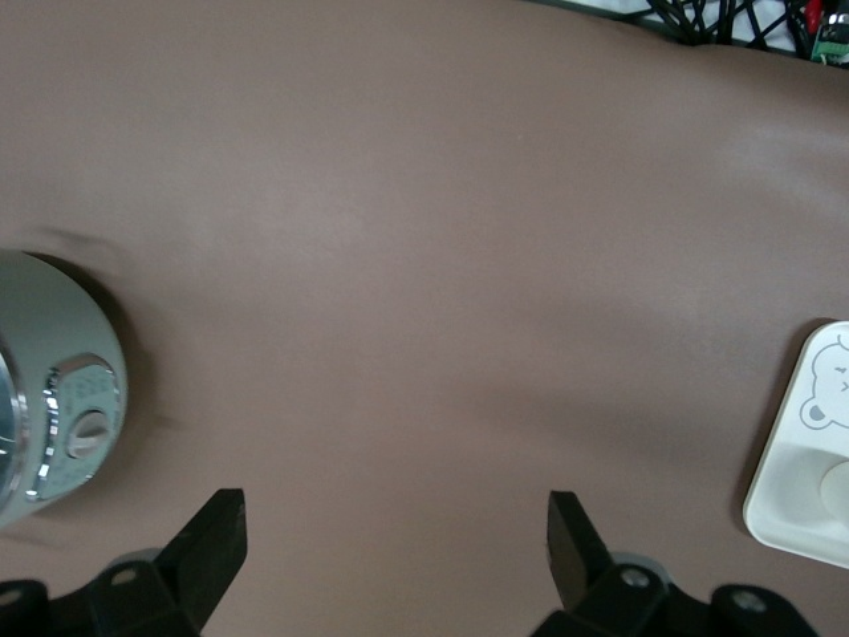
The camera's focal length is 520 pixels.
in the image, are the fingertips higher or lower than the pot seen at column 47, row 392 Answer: lower
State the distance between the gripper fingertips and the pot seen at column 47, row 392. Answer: 0.360 m
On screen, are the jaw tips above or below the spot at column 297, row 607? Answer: above
